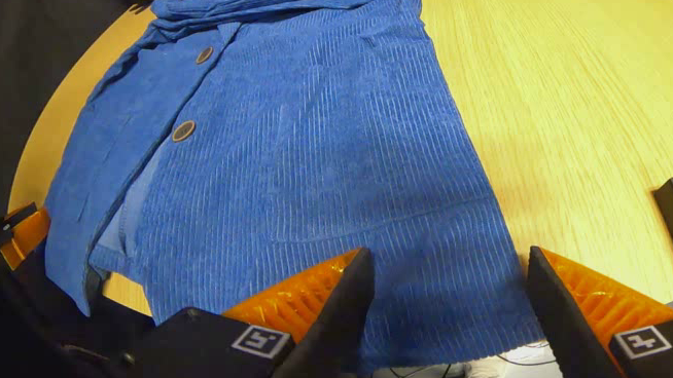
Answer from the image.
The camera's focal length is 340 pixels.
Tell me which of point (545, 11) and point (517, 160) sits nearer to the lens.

point (517, 160)

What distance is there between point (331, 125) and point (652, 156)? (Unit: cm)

21.3

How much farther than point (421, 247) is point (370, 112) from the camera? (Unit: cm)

4.6

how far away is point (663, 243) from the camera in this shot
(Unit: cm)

11.1

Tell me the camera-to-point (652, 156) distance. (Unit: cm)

13.2

